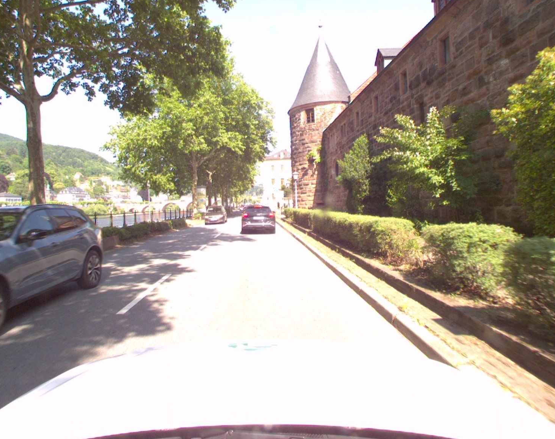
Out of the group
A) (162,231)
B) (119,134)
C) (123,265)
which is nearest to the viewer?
(123,265)

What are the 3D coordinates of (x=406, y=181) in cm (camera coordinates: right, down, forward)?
(488, -145, 1423)

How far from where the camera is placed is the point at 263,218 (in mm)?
18170

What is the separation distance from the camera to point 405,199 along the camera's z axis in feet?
51.9

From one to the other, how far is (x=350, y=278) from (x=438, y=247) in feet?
7.16

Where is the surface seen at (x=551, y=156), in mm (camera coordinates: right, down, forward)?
(5365, -1235, 7541)

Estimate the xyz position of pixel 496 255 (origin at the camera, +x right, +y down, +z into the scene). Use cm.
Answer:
(220, 35, 389)

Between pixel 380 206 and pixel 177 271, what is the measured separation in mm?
15758

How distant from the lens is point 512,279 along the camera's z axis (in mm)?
3539

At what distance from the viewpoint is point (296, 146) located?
40073 mm

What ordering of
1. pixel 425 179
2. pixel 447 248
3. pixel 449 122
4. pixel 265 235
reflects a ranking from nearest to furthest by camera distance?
pixel 447 248, pixel 425 179, pixel 449 122, pixel 265 235

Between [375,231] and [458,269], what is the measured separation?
109 inches

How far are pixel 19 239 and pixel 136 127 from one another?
1315 inches

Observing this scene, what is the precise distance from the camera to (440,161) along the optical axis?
1291cm

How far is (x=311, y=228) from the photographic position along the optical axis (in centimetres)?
1639

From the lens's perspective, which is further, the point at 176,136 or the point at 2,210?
the point at 176,136

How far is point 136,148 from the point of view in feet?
122

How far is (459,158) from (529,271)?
401 inches

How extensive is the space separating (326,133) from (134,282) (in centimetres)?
3258

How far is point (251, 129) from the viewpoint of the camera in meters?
39.0

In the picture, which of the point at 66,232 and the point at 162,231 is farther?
the point at 162,231

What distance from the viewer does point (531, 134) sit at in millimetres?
8215

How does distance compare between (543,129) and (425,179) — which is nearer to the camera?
(543,129)
